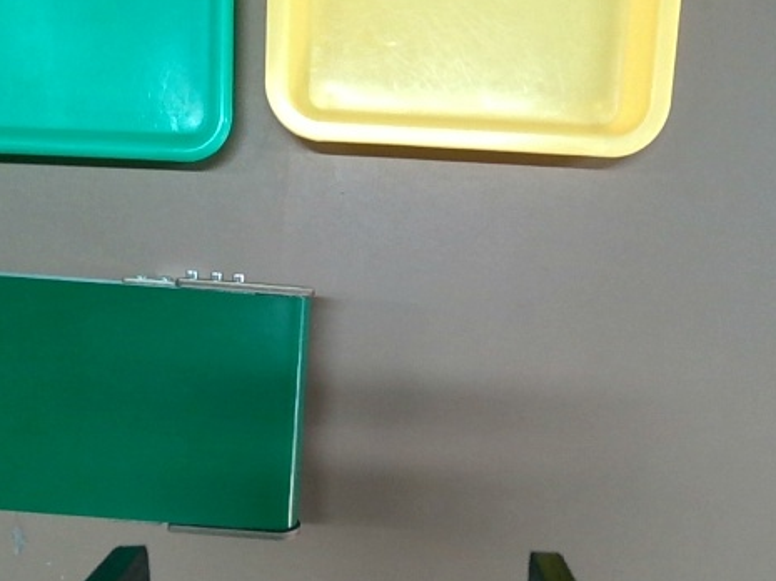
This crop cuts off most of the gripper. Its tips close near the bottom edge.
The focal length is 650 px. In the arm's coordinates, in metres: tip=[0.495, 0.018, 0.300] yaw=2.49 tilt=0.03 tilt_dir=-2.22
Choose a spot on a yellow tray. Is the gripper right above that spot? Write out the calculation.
Yellow tray: pixel (478, 37)
Spot straight below the gripper: (368, 378)
Error right in the picture ≈ 0.078 m
Error up in the picture ≈ 0.234 m
Picture right, in the arm's axes = (cos(yaw), sin(yaw)) = (cos(2.49), sin(2.49)) = (-0.795, 0.606)
Picture up, in the arm's axes = (-sin(yaw), cos(yaw)) = (-0.606, -0.795)
Move = error right · picture right + error up · picture up = 0.078 · (-0.795, 0.606) + 0.234 · (-0.606, -0.795) = (-0.204, -0.139) m
Target = tip + move = (0.495, 0.018) + (-0.204, -0.139) = (0.291, -0.121) m
Distance to move = √((-0.204)² + (-0.139)²) = 0.247 m
Lined up (within 0.02 m)? 0.247 ≥ 0.02, so no
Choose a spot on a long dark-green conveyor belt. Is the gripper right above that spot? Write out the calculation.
Long dark-green conveyor belt: pixel (69, 389)
Spot straight below the gripper: (368, 378)
Error right in the picture ≈ -0.183 m
Error up in the picture ≈ 0.005 m
Picture right, in the arm's axes = (cos(yaw), sin(yaw)) = (cos(2.49), sin(2.49)) = (-0.795, 0.606)
Picture up, in the arm's axes = (-sin(yaw), cos(yaw)) = (-0.606, -0.795)
Move = error right · picture right + error up · picture up = -0.183 · (-0.795, 0.606) + 0.005 · (-0.606, -0.795) = (0.142, -0.115) m
Target = tip + move = (0.495, 0.018) + (0.142, -0.115) = (0.637, -0.097) m
Distance to move = √(0.142² + (-0.115)²) = 0.183 m
Lined up (within 0.02 m)? 0.183 ≥ 0.02, so no
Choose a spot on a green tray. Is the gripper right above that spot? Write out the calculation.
Green tray: pixel (42, 37)
Spot straight below the gripper: (368, 378)
Error right in the picture ≈ -0.220 m
Error up in the picture ≈ 0.239 m
Picture right, in the arm's axes = (cos(yaw), sin(yaw)) = (cos(2.49), sin(2.49)) = (-0.795, 0.606)
Picture up, in the arm's axes = (-sin(yaw), cos(yaw)) = (-0.606, -0.795)
Move = error right · picture right + error up · picture up = -0.220 · (-0.795, 0.606) + 0.239 · (-0.606, -0.795) = (0.030, -0.323) m
Target = tip + move = (0.495, 0.018) + (0.030, -0.323) = (0.525, -0.305) m
Distance to move = √(0.030² + (-0.323)²) = 0.324 m
Lined up (within 0.02 m)? 0.324 ≥ 0.02, so no
